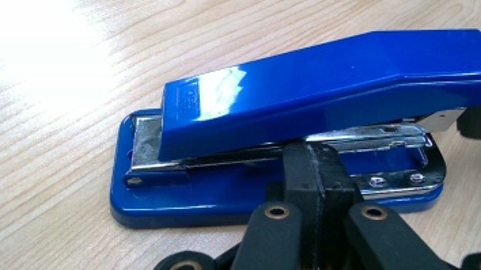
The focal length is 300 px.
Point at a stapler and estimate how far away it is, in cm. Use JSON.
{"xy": [309, 122], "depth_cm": 8.6}
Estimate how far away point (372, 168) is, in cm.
11.9
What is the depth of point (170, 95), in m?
0.095
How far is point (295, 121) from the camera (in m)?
0.089
